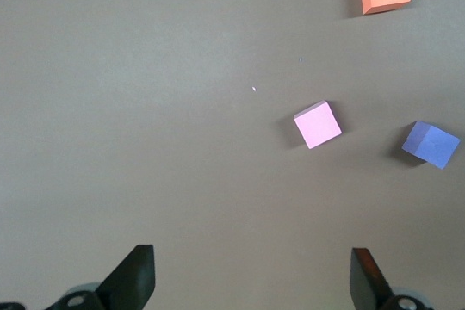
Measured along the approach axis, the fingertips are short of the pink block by 41 centimeters.
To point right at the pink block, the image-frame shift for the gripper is up.
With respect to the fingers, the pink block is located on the right.
